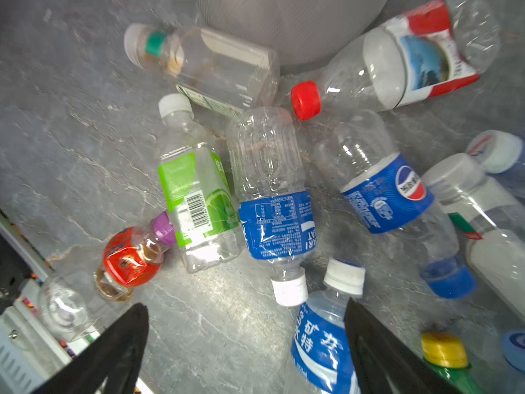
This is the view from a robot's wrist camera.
After a top-bottom mirror of this image, would the green bottle @ (442, 346) sit in the left or right half?
Answer: Right
Pushed sideways the long way to the frame's border, which border does the green bottle @ (442, 346) hit, right or left?
Answer: Left
